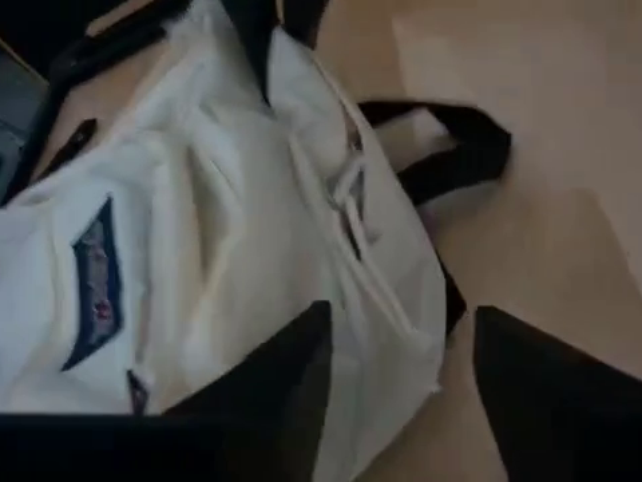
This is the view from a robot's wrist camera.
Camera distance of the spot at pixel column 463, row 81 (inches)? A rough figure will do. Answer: It's about 12 in away.
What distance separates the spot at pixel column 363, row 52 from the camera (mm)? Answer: Estimated at 377 mm.
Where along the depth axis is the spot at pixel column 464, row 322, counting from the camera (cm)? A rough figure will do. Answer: 22 cm.
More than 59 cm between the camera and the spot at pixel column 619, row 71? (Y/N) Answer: N
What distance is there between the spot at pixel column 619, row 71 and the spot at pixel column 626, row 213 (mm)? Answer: Around 101 mm, point to point.
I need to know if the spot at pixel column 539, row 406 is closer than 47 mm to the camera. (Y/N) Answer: N
